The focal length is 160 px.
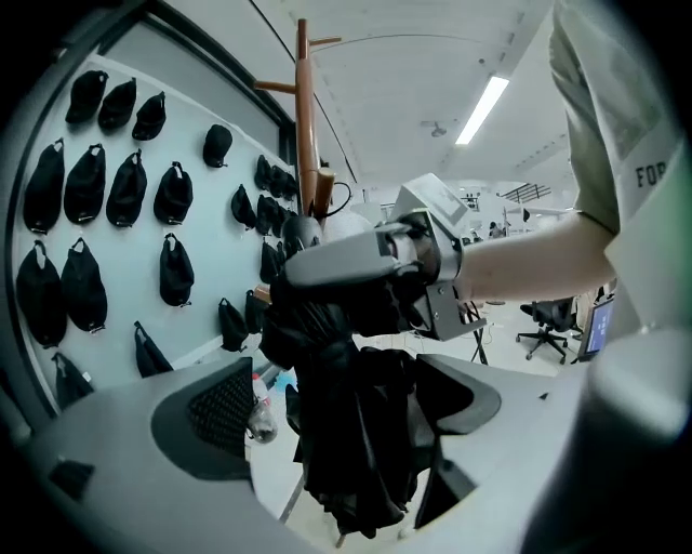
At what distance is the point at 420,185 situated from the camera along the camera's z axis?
0.132 m

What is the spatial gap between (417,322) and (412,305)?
0.71 inches

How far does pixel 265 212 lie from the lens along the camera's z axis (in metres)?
0.934

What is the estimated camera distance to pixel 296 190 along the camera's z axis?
130.5 cm

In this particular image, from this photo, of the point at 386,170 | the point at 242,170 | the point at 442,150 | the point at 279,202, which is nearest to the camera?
the point at 242,170

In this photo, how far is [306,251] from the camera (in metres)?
0.118

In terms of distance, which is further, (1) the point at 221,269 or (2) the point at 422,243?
(1) the point at 221,269

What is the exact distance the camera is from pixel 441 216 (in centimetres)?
12.6

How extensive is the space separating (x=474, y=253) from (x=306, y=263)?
0.151 m

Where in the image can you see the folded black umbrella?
[351,433]

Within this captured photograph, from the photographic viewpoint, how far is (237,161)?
2.396 ft

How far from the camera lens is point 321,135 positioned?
154.8 centimetres

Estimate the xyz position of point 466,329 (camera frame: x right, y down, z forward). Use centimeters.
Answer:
(11.3, 4.8, 12.5)

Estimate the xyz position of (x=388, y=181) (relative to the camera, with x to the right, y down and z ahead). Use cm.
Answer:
(99.0, -211.8, 320.6)

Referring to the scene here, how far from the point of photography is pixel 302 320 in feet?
0.390

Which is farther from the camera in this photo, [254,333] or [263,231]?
[263,231]

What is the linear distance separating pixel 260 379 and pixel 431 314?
2.917 ft

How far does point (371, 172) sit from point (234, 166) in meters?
3.060
